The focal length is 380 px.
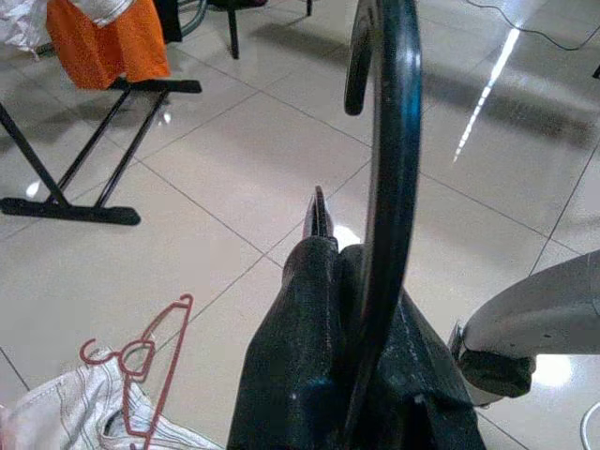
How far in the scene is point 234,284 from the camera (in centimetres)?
93.4

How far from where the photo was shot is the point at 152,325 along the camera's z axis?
2.835 feet

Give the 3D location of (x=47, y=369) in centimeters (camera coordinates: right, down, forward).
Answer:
(-53.6, 30.3, 80.9)

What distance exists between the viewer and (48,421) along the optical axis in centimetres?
70.4

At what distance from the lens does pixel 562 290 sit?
1.240 feet

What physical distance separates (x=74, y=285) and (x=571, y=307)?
0.99 metres

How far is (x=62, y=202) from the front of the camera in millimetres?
1005

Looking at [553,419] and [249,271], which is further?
[249,271]

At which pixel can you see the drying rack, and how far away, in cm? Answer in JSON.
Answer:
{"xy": [84, 178], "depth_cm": 113.6}

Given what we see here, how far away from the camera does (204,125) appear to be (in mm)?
1304

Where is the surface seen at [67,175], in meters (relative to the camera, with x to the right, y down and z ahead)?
(-0.689, -0.149, 1.128)

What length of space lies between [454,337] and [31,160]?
3.150ft

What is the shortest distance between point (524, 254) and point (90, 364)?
107.0 cm

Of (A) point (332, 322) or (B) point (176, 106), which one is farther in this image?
(B) point (176, 106)

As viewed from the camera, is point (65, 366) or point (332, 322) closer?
point (332, 322)

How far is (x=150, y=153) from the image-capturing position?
1.21 meters

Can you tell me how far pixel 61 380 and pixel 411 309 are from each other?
899 mm

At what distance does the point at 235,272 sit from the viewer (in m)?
0.95
